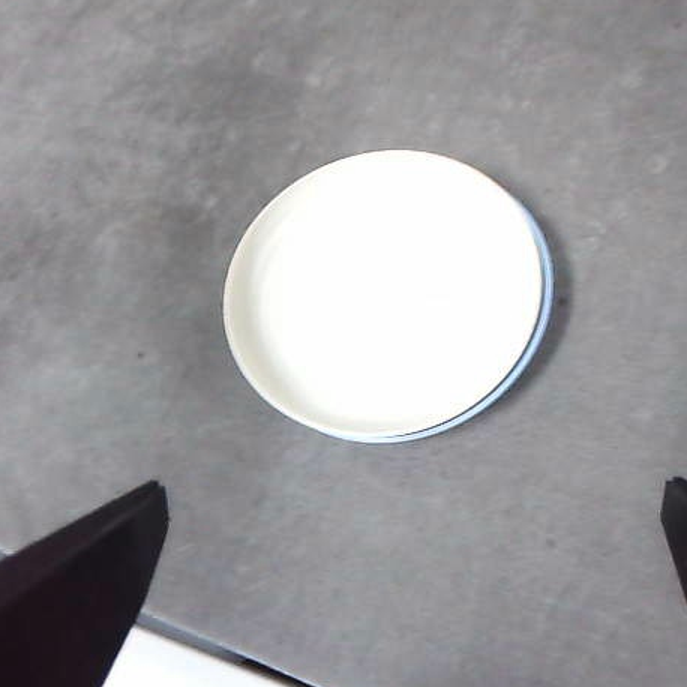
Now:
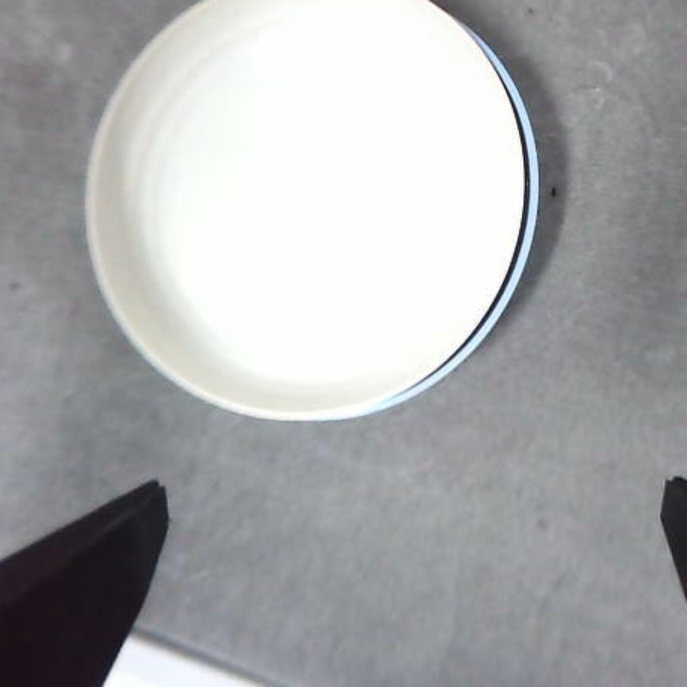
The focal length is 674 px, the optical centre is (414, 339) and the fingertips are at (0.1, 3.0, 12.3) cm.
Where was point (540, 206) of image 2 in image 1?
[551, 309]
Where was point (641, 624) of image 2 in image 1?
[633, 629]
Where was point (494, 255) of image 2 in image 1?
[516, 329]
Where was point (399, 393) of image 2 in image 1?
[439, 424]
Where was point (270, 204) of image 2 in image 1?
[352, 299]
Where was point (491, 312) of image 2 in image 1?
[513, 371]
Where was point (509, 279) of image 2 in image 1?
[528, 349]
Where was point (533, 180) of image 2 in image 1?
[547, 288]
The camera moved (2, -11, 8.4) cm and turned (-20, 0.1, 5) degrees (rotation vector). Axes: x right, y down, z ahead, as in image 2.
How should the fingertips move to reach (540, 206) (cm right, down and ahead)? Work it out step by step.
Match in image 1: (551, 309)
Lens distortion: small
With the camera's turn undone = (551, 309) rotated by (20, -0.1, -5) degrees = (547, 46)
Parallax in y = 46 - 206 = -160 px
Pixels from centre = 46 - 339 = -293 px
Depth = (focal length * move down - pixels from centre * move ahead) / parallax = (674 * (-11) - (-293) * 8.4) / (-160) = (-7414 - (-2461.2)) / (-160) = -4952.8 / (-160) = 31.0 cm
Right of the camera = (x - centre x) * depth / focal length = (540 - 414) * 31.0 / 674 = 5.8 cm
Down from the camera = (y - centre y) * depth / focal length = (206 - 339) * 31.0 / 674 = -6.1 cm
Offset = (right, down, depth) - fingertips = (5.8, -6.1, 31.0) - (0.1, 3.0, 12.3) = (5.7, -9.1, 18.7) cm
Between the fingers? no
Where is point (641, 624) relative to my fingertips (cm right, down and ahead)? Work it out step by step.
Match in image 1: (633, 629)
Lens distortion: small
With the camera's turn undone = (633, 629) rotated by (20, -0.1, -5) degrees = (628, 360)
Parallax in y = 360 - 624 = -264 px
Pixels from centre = 360 - 339 = 21 px
Depth = (focal length * move down - pixels from centre * move ahead) / parallax = (674 * (-11) - 21 * 8.4) / (-264) = (-7414 - 176.4) / (-264) = -7590.4 / (-264) = 28.8 cm
Right of the camera = (x - centre x) * depth / focal length = (641 - 414) * 28.8 / 674 = 9.7 cm
Down from the camera = (y - centre y) * depth / focal length = (624 - 339) * 28.8 / 674 = 12.2 cm
Offset = (right, down, depth) - fingertips = (9.7, 12.2, 28.8) - (0.1, 3.0, 12.3) = (9.6, 9.2, 16.5) cm
Between the fingers? no
